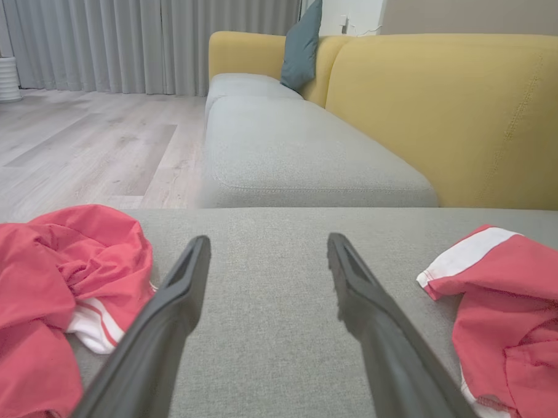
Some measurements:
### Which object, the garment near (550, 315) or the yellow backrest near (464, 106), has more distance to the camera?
The yellow backrest.

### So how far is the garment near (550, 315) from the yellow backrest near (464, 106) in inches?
About 25 inches.

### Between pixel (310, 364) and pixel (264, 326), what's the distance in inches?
About 2 inches.

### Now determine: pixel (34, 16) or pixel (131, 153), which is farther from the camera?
Pixel (34, 16).

